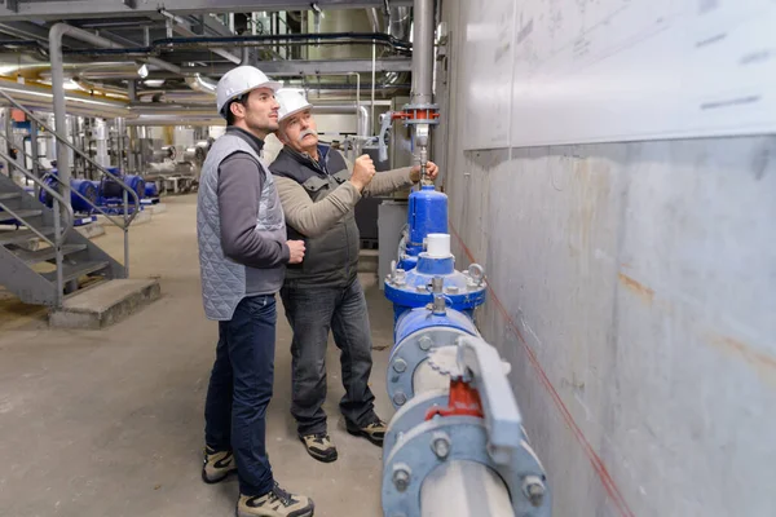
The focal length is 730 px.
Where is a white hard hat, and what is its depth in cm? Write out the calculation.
Position in the image: (241, 85)
Edges: (216, 96), (265, 75)
Span in the image = sqrt((265 - 216)^2 + (96 - 75)^2) = 53 px
Physical span: about 22.5 cm
Distance = focal length * physical span / span in the image = 730 * 22.5 / 53 = 309.9 cm
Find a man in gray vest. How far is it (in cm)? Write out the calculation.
Position in the image: (327, 274)
Edges: (301, 93), (335, 458)
Span in the image = sqrt((335 - 301)^2 + (458 - 93)^2) = 367 px
Physical span: about 179.8 cm
Distance = focal length * physical span / span in the image = 730 * 179.8 / 367 = 357.6 cm
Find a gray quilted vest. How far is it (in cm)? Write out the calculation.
Position in the image: (210, 235)
Edges: (230, 318), (233, 135)
Span in the image = sqrt((233 - 230)^2 + (318 - 135)^2) = 183 px
Physical span: about 76.2 cm
Distance = focal length * physical span / span in the image = 730 * 76.2 / 183 = 304.0 cm
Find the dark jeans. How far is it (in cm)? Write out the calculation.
Position in the image: (243, 390)
Edges: (241, 491), (248, 297)
Span in the image = sqrt((248 - 241)^2 + (491 - 297)^2) = 194 px
Physical span: about 82.5 cm
Distance = focal length * physical span / span in the image = 730 * 82.5 / 194 = 310.4 cm
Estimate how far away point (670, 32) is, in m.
1.56
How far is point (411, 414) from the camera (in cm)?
184.7
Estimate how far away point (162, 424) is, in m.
4.04
